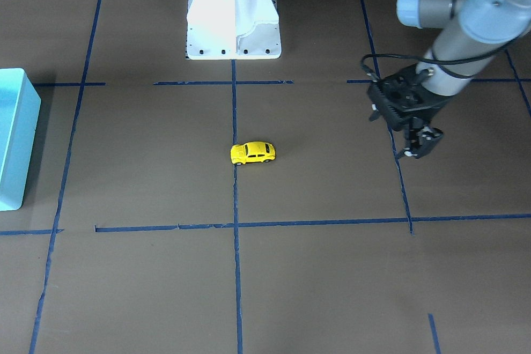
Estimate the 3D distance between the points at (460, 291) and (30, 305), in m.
0.90
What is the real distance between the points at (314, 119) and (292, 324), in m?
0.50
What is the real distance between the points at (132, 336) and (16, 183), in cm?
41.6
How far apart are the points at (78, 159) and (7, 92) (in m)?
0.26
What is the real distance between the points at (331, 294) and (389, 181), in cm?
30.8
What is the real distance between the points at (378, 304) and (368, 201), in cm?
23.1
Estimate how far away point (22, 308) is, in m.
0.74
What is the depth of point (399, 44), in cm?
107.7
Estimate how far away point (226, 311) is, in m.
0.76
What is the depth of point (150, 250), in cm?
80.5
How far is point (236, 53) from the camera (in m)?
1.02
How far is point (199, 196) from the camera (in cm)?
85.9
